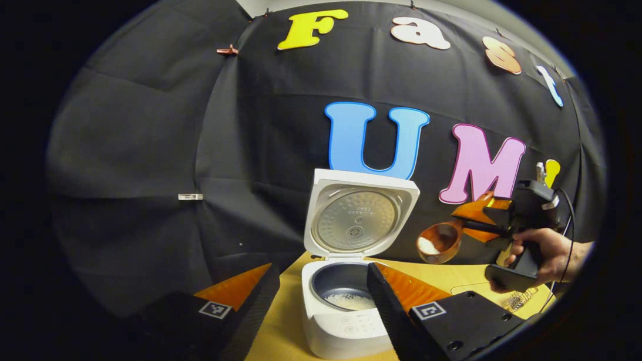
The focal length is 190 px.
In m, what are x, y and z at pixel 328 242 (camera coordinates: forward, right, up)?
(0.432, 0.017, -0.171)

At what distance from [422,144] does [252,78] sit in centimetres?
70.6

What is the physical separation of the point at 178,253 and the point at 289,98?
0.774 m

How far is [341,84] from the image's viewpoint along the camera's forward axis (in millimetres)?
565

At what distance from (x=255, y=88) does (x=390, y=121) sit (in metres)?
0.532

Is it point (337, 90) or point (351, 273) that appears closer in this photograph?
point (351, 273)

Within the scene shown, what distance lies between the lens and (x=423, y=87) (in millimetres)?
486

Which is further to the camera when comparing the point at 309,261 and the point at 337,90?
the point at 309,261

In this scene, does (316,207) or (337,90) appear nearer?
(316,207)

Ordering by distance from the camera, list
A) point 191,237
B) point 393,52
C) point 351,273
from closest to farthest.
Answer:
point 351,273
point 393,52
point 191,237

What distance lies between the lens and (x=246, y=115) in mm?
670

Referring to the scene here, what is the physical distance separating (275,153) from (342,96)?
13.12 inches

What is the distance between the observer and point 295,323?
32.8cm

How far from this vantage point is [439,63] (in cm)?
44.5

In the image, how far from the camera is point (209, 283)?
59.2cm

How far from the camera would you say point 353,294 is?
426 mm

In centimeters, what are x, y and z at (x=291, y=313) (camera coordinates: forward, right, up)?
(36.3, -7.9, -38.8)

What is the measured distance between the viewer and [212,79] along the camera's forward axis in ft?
1.850

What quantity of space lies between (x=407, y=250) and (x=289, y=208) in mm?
515

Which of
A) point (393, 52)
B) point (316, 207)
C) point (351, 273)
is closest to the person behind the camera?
point (316, 207)

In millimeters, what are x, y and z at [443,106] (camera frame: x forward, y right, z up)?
(475, 401, 277)

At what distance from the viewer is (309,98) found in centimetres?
60.2

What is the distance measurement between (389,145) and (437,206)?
299 mm
